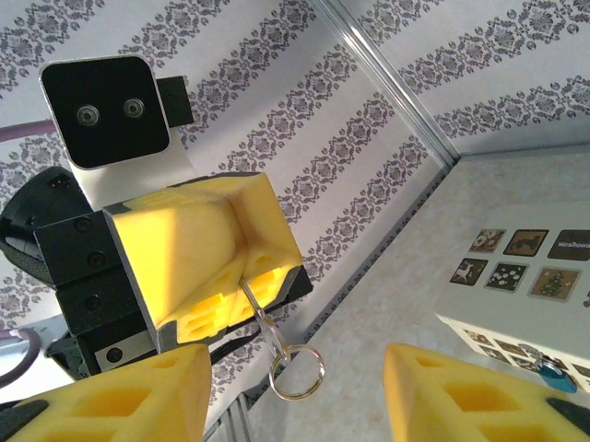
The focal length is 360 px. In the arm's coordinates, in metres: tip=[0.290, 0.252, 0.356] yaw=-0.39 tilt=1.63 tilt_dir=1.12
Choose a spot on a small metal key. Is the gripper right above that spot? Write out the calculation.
Small metal key: at (254, 304)
Going straight down, the gripper lands: below the picture
Error right in the picture ≈ -0.013 m
Error up in the picture ≈ 0.031 m
Picture right, in the arm's axes = (cos(yaw), sin(yaw)) = (cos(-0.39), sin(-0.39)) = (0.925, -0.380)
Picture up, in the arm's axes = (-sin(yaw), cos(yaw)) = (0.380, 0.925)
Move = error right * picture right + error up * picture up = -0.013 * (0.925, -0.380) + 0.031 * (0.380, 0.925) = (0.000, 0.034) m
Goal = tip + move = (0.290, 0.252) + (0.000, 0.034) = (0.290, 0.286) m
Distance to move = sqrt(0.000^2 + 0.034^2) = 0.034 m
Lined up (within 0.02 m)? 0.034 >= 0.02, so no
